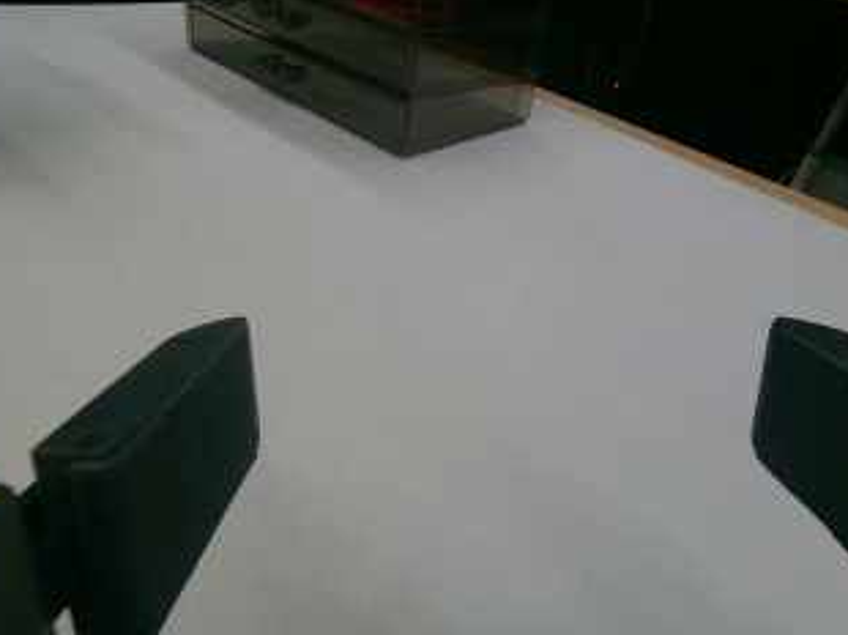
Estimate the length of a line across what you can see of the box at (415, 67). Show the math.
Physical span ≈ 21.9 cm
Endpoints: (228, 67), (537, 67)
Span in pixels = 537 - 228 = 309 px
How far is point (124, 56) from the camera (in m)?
0.421
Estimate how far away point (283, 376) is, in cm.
19.5
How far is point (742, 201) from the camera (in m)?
0.392
